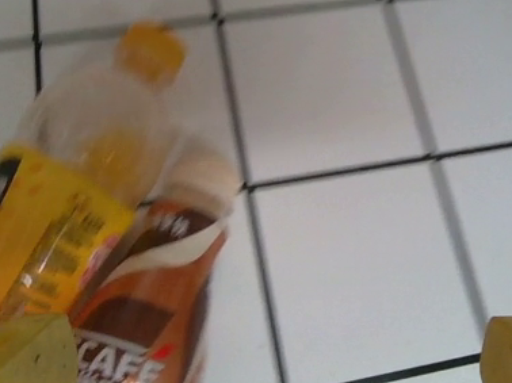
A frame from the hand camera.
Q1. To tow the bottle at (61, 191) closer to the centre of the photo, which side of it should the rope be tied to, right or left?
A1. right

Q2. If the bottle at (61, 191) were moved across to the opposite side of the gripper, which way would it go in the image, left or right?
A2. right

